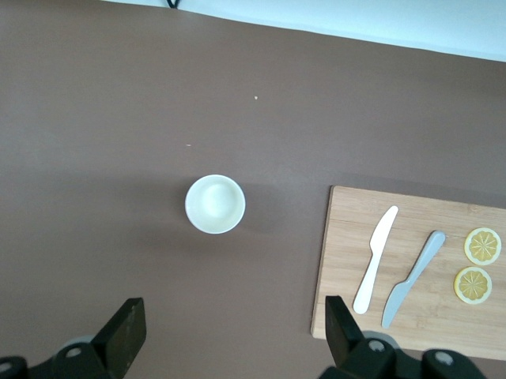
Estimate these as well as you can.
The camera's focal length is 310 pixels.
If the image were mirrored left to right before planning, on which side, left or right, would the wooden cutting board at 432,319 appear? left
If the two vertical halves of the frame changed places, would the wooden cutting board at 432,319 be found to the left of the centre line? yes
